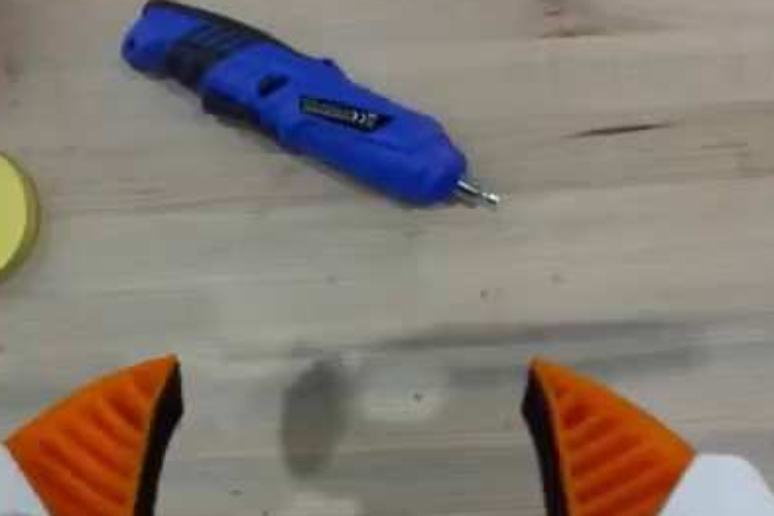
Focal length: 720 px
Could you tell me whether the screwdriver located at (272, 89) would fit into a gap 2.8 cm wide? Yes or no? No.
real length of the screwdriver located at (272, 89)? I'd put the screwdriver located at (272, 89) at 20.8 cm.
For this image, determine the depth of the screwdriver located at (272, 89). I'd say 39.7 cm.
